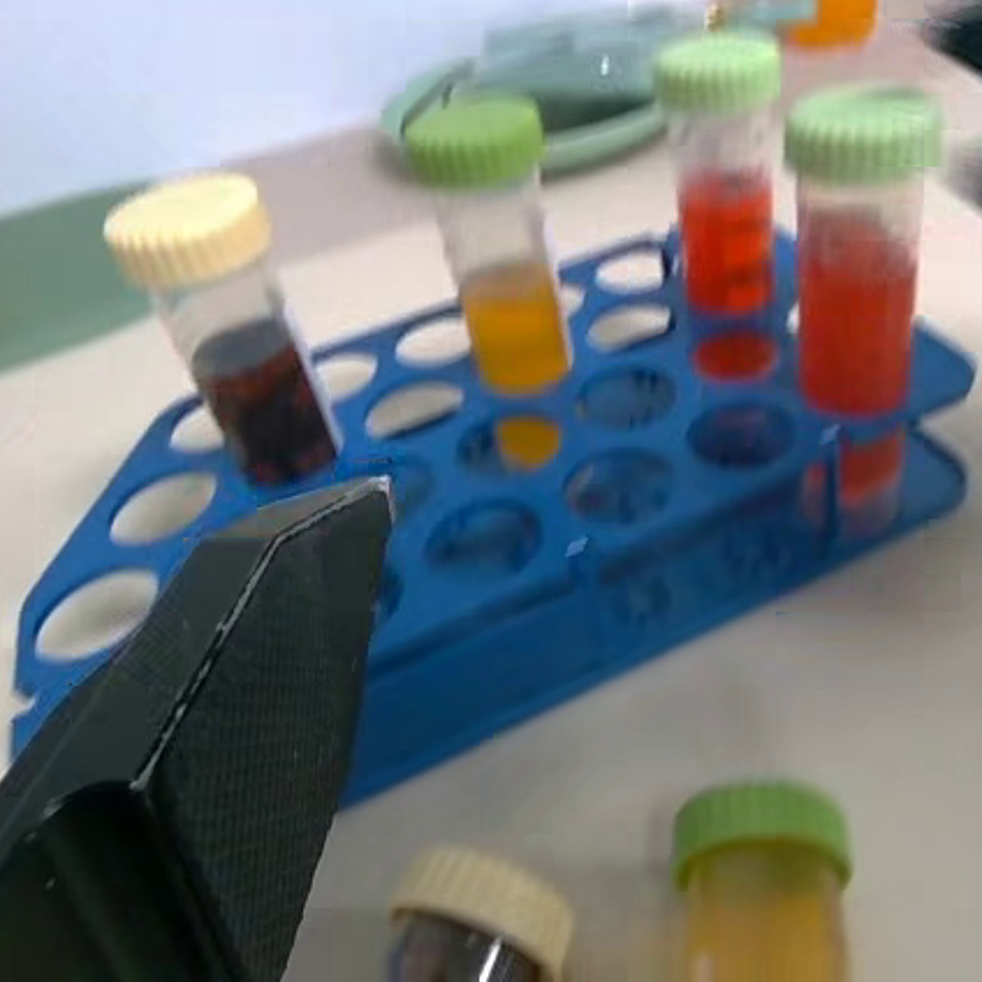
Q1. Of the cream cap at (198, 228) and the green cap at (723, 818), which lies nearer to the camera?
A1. green cap

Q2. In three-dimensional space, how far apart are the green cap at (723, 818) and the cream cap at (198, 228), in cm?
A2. 16.3

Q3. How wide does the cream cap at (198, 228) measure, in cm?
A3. 3.3

